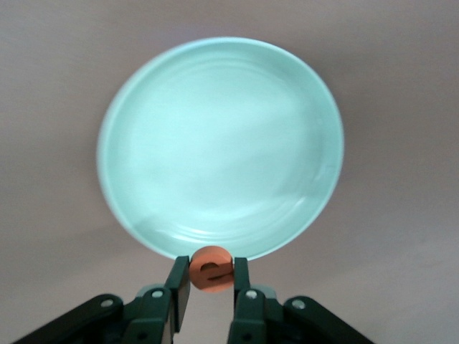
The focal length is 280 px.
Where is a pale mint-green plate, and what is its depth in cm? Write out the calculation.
Pixel: (220, 147)
Edges: (98, 146), (343, 148)
Size in the image = sqrt((343 - 98)**2 + (148 - 146)**2) = 245 px
True size ~ 19.5 cm
Distance from the camera = focal length * true size / size in the image = 280 * 19.5 / 245 = 22.3 cm
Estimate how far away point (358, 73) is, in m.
0.236
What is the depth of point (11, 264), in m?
0.260
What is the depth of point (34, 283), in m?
0.272
